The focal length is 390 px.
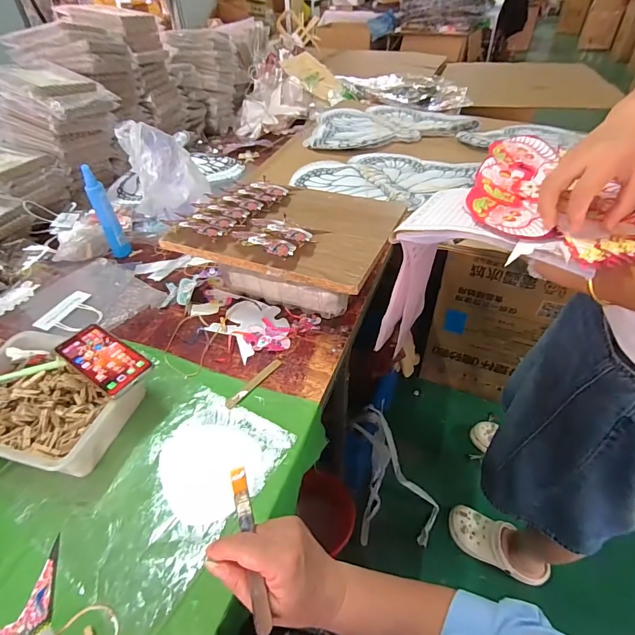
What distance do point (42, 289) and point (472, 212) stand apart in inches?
37.16

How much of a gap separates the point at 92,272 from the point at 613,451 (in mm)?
1063

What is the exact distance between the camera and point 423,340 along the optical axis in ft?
4.393

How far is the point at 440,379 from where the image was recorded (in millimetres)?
1473

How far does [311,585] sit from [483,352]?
115.6 centimetres

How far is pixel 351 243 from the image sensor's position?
69.5cm

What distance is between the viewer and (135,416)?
626 mm

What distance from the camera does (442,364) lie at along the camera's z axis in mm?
1429

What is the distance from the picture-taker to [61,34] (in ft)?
3.673

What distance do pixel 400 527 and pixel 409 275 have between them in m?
0.913

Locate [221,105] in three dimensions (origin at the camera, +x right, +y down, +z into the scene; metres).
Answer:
(-0.430, -0.951, 1.747)

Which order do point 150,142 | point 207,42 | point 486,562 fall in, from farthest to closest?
point 207,42
point 486,562
point 150,142

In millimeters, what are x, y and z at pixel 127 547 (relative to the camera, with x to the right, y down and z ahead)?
(-235, 285, 482)

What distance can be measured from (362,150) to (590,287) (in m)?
1.133

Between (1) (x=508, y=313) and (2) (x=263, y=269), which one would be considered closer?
(2) (x=263, y=269)

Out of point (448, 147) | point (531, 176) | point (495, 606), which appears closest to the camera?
point (495, 606)

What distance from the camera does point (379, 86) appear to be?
205.3 centimetres

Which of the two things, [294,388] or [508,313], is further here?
[508,313]

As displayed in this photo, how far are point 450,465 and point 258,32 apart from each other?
7.696ft

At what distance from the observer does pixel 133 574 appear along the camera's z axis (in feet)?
1.518

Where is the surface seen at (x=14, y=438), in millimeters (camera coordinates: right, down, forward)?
(-444, 178, 572)

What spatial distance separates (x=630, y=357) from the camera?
454 millimetres

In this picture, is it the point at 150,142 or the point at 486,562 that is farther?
the point at 486,562
